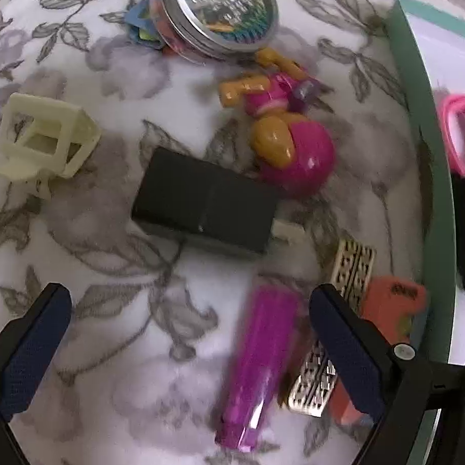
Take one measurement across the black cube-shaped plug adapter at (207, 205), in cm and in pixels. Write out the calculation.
Real size: about 5.0 cm
Edge pixels: (140, 185), (271, 226)
Size in pixels = sqrt((271 - 140)^2 + (226 - 185)^2) = 137 px
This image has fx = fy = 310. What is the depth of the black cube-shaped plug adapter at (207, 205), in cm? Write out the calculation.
Distance from the camera = focal length * real size / size in pixels = 310 * 5.0 / 137 = 11.3 cm
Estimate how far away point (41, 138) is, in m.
0.168
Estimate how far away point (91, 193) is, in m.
0.158
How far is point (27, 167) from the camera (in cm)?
14.1
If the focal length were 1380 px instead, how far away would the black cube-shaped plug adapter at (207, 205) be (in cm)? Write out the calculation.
Distance from the camera = focal length * real size / size in pixels = 1380 * 5.0 / 137 = 50.4 cm
